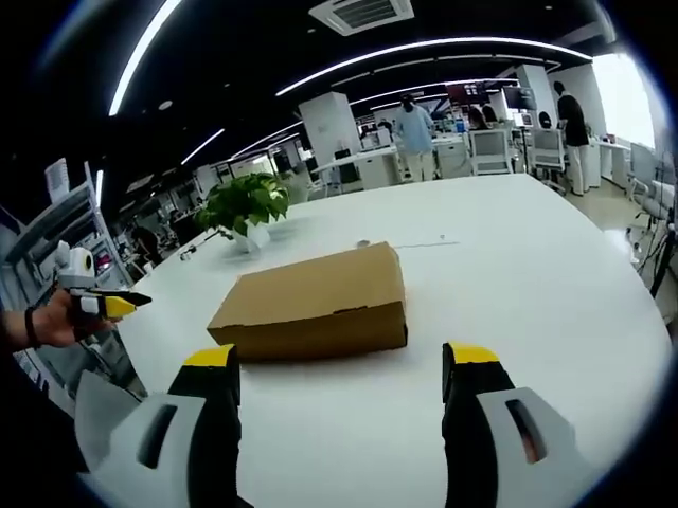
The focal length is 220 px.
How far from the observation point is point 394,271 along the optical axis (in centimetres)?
29.2

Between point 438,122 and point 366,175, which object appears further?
point 438,122

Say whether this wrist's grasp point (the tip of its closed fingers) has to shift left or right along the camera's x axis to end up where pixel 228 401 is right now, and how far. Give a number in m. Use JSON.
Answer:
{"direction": "left", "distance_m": 0.051}

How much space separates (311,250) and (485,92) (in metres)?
3.090

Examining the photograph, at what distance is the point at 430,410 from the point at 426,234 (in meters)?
0.432

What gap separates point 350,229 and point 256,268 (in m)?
0.325

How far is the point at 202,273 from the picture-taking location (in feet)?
2.614

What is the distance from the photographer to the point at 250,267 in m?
0.697

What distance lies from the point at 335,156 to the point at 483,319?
17.342 feet

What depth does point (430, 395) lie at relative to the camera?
205 millimetres

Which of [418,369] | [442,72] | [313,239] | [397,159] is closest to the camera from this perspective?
[418,369]

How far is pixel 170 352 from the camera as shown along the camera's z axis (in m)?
0.389

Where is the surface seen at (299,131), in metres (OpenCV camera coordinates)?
(-1.093, -3.205, 5.355)

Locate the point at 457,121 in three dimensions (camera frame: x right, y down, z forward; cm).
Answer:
(285.5, -315.4, 422.6)

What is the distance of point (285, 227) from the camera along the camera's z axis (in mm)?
976

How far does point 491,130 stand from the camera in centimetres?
167.2

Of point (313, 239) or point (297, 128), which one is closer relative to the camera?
point (313, 239)

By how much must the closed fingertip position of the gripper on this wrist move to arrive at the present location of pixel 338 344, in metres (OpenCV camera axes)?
(-0.013, 0.071, 0.154)

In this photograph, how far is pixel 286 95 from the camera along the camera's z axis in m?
4.113

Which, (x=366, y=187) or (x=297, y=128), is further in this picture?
(x=297, y=128)

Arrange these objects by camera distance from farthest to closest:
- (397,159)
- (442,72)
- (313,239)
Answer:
(442,72)
(397,159)
(313,239)

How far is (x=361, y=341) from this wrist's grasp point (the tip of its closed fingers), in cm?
16.2

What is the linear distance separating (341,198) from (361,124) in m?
5.678

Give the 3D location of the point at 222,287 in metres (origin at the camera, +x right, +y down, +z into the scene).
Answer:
(-0.365, 0.116, 0.626)

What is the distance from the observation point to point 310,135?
521.8 cm

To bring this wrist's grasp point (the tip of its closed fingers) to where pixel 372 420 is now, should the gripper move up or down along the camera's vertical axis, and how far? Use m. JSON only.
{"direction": "down", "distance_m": 0.140}

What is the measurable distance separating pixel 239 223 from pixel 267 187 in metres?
0.179
